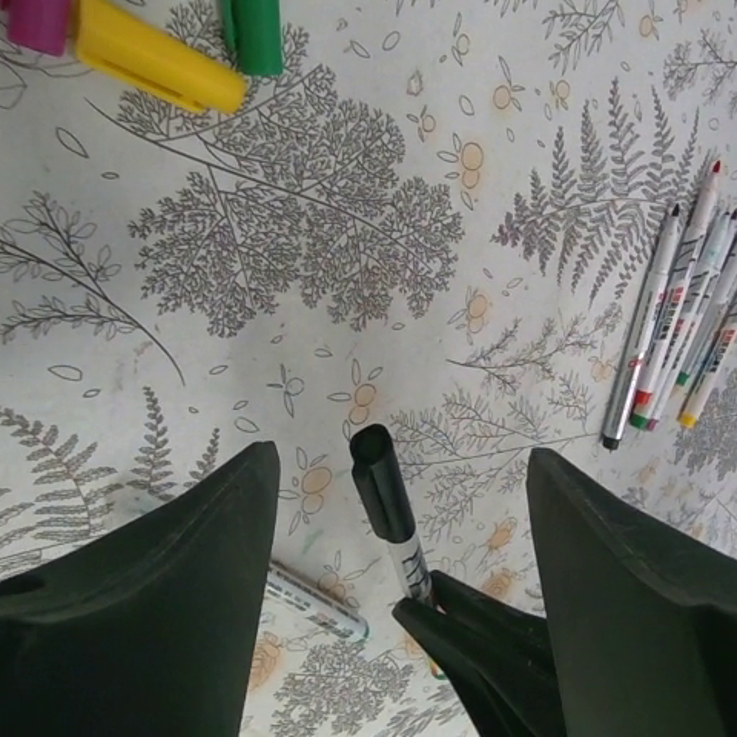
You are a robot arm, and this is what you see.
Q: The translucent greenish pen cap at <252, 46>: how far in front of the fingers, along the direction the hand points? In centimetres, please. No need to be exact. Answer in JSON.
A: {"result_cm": 9}
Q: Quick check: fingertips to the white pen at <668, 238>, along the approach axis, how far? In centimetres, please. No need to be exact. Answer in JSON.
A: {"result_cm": 19}
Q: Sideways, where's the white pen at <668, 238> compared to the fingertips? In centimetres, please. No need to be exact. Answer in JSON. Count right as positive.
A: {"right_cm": 13}
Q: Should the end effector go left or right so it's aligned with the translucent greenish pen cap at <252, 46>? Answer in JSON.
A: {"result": "left"}
